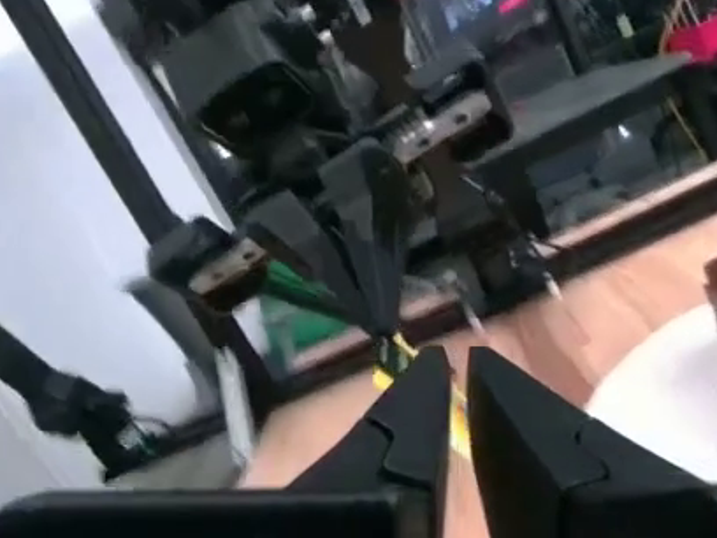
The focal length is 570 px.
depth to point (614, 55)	315.4 cm
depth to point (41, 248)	229.9 cm
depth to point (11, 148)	232.4 cm
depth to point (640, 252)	66.5 cm
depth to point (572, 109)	103.1 cm
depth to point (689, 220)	66.9 cm
